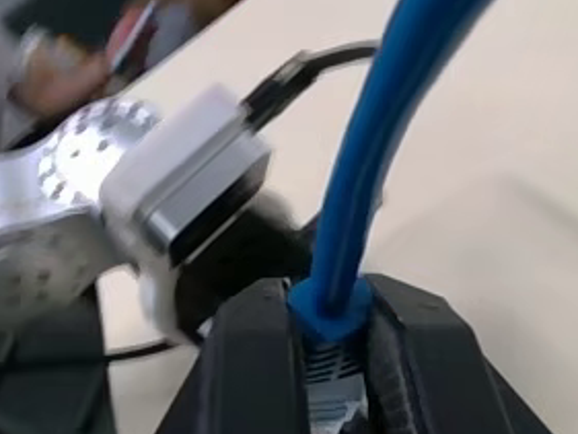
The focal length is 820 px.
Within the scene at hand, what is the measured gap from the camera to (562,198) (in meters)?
0.32

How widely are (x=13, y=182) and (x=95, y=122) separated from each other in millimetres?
37

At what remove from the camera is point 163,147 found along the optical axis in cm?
21.8

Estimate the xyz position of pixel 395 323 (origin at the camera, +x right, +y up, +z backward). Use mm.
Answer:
(10, -11, -81)

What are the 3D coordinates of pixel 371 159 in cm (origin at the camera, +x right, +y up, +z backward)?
(0.7, 0.5, -7.0)

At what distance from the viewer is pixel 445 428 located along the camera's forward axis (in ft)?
0.22

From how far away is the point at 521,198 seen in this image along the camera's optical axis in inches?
13.11

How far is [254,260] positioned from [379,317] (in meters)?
0.17

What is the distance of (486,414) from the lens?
0.07 metres

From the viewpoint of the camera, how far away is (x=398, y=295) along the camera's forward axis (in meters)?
0.09

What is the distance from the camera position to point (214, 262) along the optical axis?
246mm

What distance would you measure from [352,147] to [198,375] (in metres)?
0.02

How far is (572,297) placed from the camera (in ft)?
0.95

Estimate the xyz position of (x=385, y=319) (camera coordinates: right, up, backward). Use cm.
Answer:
(1.0, -1.0, -8.2)

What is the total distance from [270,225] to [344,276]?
0.555 ft

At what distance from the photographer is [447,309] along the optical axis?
0.275 ft
